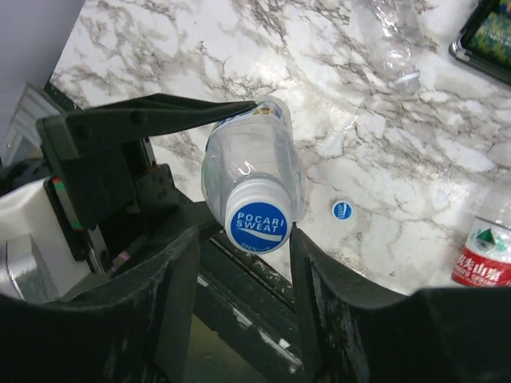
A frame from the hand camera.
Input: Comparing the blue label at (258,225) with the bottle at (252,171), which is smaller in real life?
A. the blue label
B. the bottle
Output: A
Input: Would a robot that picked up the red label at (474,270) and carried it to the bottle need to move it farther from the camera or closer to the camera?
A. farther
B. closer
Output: B
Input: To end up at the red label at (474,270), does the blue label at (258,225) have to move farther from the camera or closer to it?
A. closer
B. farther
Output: B
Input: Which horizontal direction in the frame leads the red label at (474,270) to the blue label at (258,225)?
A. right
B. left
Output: B
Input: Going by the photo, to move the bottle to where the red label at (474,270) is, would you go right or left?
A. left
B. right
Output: B
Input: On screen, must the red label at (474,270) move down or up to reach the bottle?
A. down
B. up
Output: B
